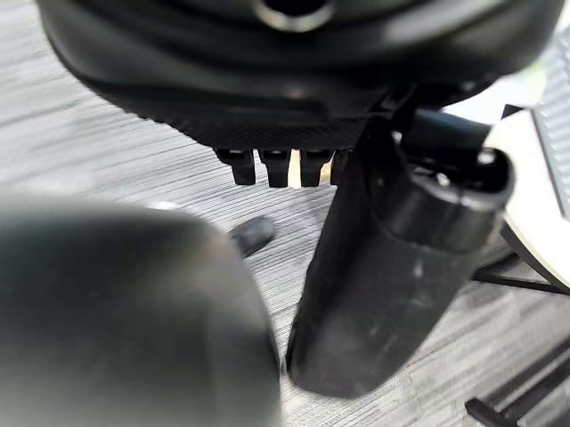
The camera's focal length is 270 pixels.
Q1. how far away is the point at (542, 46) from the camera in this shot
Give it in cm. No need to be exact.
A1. Roughly 5 cm from the viewpoint.

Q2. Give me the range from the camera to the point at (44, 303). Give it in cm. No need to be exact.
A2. The depth is 10 cm.

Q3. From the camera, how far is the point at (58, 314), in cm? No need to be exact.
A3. Approximately 10 cm.

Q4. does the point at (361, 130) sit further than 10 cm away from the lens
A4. no

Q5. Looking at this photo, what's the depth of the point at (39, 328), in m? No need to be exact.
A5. 0.10 m.

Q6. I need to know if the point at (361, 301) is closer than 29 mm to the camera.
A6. no

